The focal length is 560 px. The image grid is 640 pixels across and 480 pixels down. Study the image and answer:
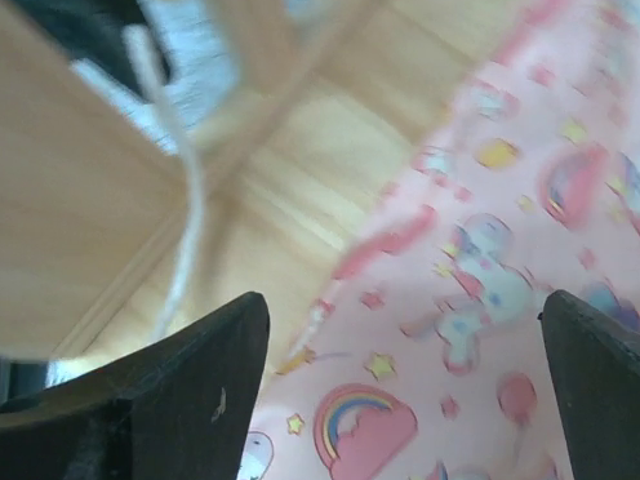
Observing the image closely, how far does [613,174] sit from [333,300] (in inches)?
4.81

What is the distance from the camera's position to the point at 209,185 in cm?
27.2

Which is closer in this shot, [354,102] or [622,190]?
[622,190]

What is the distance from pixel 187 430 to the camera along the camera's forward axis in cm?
10.1

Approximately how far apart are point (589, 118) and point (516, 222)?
51mm

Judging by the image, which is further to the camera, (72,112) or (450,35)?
(450,35)

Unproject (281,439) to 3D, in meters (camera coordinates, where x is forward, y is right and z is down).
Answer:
(0.196, -0.012, 0.068)

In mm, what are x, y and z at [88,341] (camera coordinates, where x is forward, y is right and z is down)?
(265, -101, 45)

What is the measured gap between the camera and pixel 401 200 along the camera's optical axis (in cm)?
26.0

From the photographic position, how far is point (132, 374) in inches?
3.73

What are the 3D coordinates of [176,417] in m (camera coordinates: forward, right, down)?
(0.096, -0.023, 0.029)

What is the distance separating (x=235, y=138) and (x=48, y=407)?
196mm

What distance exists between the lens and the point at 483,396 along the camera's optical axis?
190 millimetres

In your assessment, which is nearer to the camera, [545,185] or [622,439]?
[622,439]

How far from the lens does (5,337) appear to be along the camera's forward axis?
211 millimetres

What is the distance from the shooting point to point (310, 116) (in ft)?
0.919

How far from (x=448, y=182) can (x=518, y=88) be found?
0.054m

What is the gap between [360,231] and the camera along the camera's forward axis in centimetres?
26.4

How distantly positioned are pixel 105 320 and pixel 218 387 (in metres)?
0.167

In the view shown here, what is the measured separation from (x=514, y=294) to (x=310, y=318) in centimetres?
8.7

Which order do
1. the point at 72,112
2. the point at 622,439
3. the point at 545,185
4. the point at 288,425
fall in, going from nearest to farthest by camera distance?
the point at 622,439, the point at 72,112, the point at 288,425, the point at 545,185

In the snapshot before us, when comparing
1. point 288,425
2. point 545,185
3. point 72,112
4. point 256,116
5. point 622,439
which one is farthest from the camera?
point 256,116

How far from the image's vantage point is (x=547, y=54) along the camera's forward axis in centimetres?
23.9
